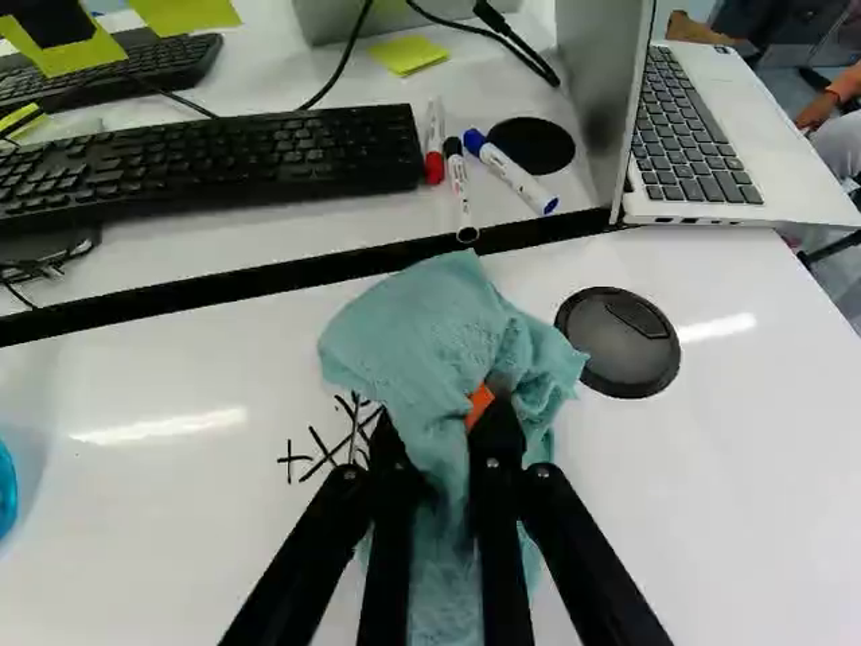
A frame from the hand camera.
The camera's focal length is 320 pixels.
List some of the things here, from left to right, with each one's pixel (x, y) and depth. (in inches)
black keyboard: [277, 158], 10.8 in
yellow sticky note: [404, 55], 15.5 in
whiteboard marker: [452, 148], 11.8 in
whiteboard marker: [522, 182], 11.1 in
black cable: [544, 73], 14.6 in
silver laptop: [676, 132], 12.3 in
black keyboard: [681, 152], 11.7 in

